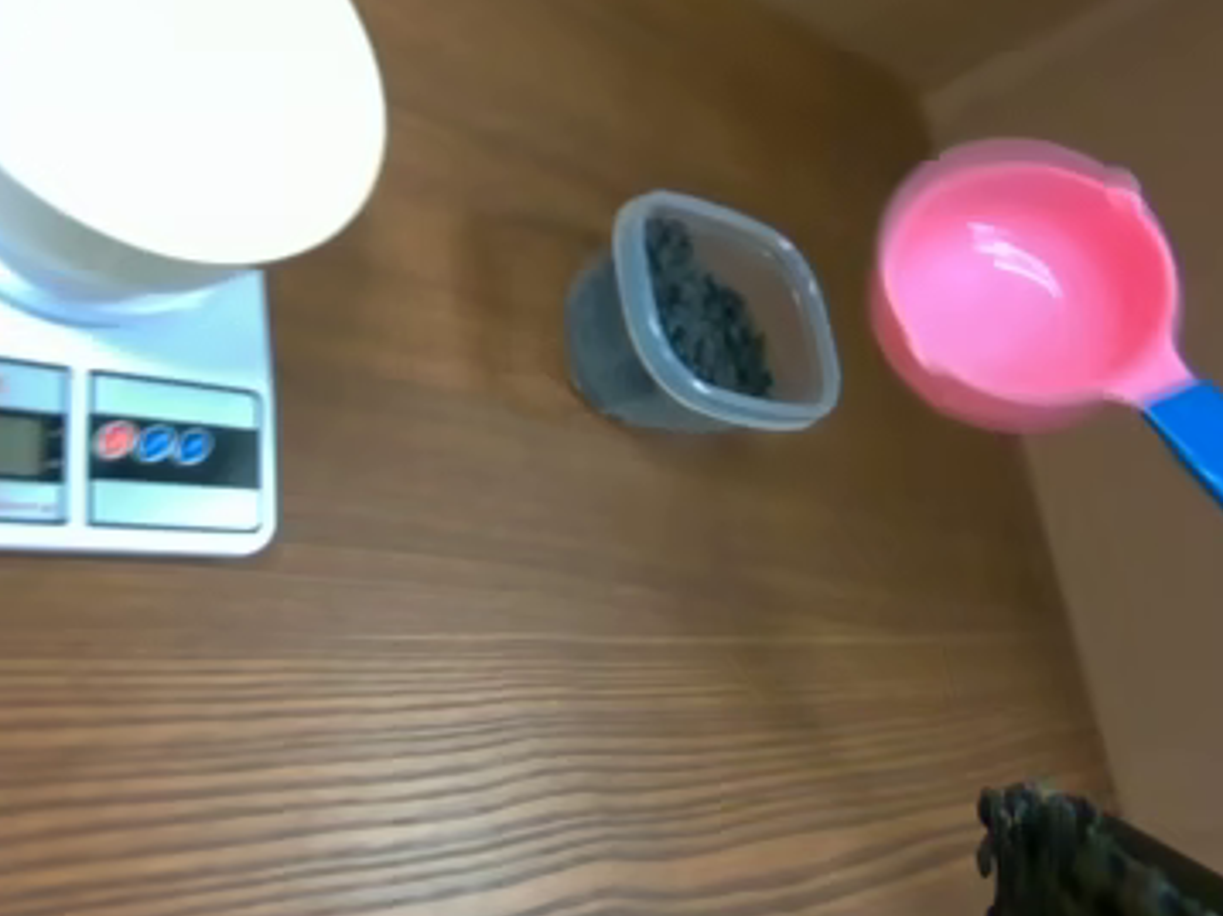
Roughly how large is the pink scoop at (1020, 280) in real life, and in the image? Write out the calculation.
True size ≈ 7.7 cm
Endpoints: (993, 142), (1050, 424)
Size in pixels = √((1050 - 993)² + (424 - 142)²) = 288 px
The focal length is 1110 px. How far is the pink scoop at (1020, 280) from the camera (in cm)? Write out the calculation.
Depth = focal length × true size / size in pixels = 1110 × 7.7 / 288 = 29.7 cm
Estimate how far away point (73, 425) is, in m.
0.376
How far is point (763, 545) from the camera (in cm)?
64.9
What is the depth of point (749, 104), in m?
0.812
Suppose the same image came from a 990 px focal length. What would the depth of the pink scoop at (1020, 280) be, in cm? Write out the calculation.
Depth = focal length × true size / size in pixels = 990 × 7.7 / 288 = 26.5 cm
